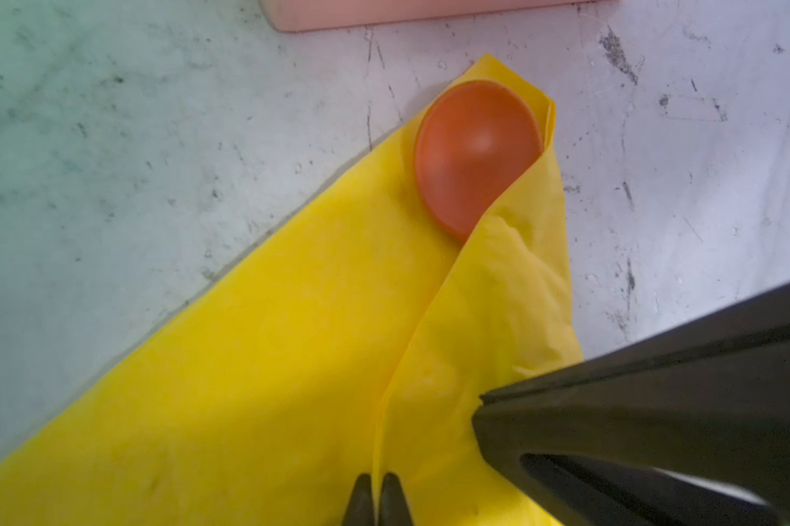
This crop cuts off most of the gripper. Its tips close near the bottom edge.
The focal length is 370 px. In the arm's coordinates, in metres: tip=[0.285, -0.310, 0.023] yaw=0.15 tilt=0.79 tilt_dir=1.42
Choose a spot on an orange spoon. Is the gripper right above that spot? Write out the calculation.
Orange spoon: pixel (480, 142)
Where the gripper would land: (372, 498)
Gap right in the image ≈ 0.032 m
Gap up in the image ≈ 0.100 m
Image right, in the arm's axes = (cos(yaw), sin(yaw)) = (cos(0.15), sin(0.15)) = (0.989, 0.149)
Image up, in the arm's axes = (-sin(yaw), cos(yaw)) = (-0.149, 0.989)
Move = gap right · image right + gap up · image up = 0.032 · (0.989, 0.149) + 0.100 · (-0.149, 0.989) = (0.017, 0.104) m
Target = tip + move = (0.285, -0.310) + (0.017, 0.104) = (0.302, -0.206) m
Distance to move = √(0.017² + 0.104²) = 0.105 m
Lined up (within 0.02 m)? 0.105 ≥ 0.02, so no
